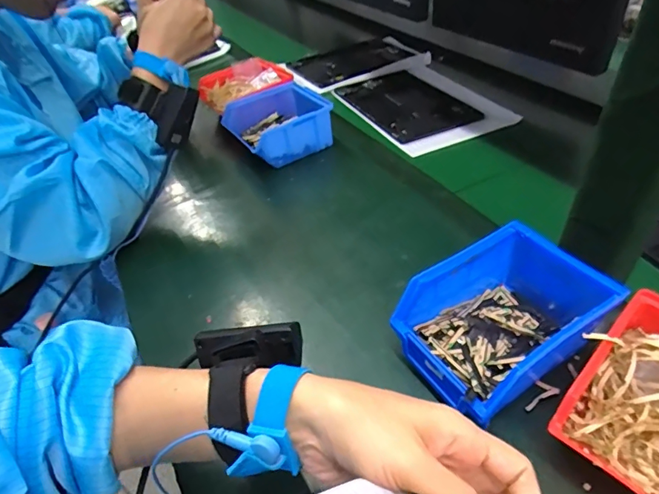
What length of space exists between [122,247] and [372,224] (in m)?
0.294

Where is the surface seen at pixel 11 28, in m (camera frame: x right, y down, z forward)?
(-0.413, -0.284, 0.575)

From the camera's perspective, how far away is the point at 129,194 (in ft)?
1.586

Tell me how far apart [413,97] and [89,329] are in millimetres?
646

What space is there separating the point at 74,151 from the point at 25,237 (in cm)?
9.8

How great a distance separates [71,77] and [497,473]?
743mm

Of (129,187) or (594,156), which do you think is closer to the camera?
(594,156)

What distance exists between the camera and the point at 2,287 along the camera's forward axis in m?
0.532

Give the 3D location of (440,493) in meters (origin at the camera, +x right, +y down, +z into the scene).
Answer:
(0.053, 0.117, 0.210)

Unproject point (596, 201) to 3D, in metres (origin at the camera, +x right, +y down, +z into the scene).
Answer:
(0.199, -0.034, 0.330)

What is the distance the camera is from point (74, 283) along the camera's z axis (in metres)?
0.558

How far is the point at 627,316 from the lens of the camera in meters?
0.316

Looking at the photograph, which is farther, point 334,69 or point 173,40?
point 334,69

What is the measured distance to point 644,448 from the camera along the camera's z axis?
300 mm

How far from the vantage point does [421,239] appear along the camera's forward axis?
493mm

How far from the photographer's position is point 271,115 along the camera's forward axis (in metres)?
0.684

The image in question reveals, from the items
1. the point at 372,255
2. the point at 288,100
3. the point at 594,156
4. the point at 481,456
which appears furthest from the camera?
the point at 288,100

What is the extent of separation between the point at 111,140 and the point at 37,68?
8.36 inches

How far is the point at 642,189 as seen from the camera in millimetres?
306

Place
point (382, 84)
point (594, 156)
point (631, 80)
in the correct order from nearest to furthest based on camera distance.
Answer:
1. point (631, 80)
2. point (594, 156)
3. point (382, 84)

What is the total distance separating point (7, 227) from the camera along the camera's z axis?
43.0 centimetres

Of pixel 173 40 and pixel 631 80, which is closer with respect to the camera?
pixel 631 80

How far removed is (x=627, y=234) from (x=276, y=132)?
416 millimetres
